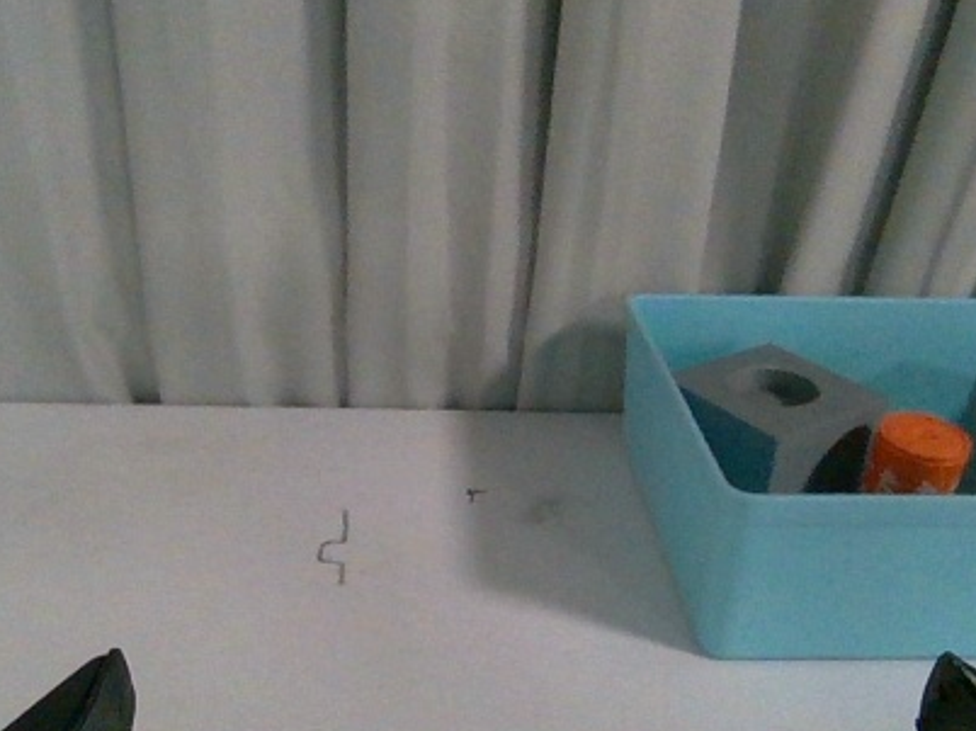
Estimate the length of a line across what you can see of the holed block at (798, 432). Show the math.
Actual size: about 10.8 cm
Edge pixels: (680, 387), (863, 458)
Size in pixels = sqrt((863 - 680)^2 + (458 - 387)^2) = 196 px
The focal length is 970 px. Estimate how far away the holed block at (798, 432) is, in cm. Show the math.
Depth = focal length * actual size / size in pixels = 970 * 10.8 / 196 = 53.4 cm
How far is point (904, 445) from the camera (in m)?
0.494
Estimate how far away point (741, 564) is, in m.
0.442
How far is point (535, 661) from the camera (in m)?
0.480
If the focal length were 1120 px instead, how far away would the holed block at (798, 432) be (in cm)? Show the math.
Depth = focal length * actual size / size in pixels = 1120 * 10.8 / 196 = 61.7 cm
